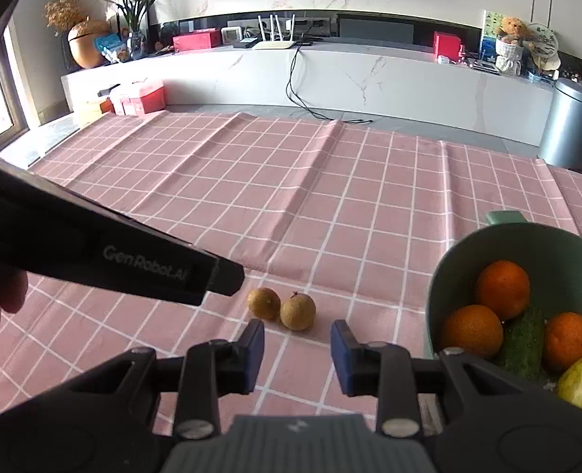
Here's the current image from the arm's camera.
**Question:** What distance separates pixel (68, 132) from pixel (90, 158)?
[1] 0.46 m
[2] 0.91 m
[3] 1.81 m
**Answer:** [3] 1.81 m

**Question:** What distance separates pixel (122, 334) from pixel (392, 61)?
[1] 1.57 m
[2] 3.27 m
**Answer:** [1] 1.57 m

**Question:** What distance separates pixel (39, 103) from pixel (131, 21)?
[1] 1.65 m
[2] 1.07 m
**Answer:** [2] 1.07 m

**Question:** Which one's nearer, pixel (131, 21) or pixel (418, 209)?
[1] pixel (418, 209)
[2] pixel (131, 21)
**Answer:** [1] pixel (418, 209)

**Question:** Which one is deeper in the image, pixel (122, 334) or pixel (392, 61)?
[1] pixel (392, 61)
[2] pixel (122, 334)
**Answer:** [1] pixel (392, 61)

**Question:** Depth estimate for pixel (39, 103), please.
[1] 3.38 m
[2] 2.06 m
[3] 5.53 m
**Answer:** [2] 2.06 m

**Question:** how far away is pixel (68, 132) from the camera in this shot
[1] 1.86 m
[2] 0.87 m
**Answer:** [1] 1.86 m

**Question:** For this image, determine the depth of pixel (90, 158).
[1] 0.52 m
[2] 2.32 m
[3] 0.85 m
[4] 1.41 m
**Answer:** [1] 0.52 m

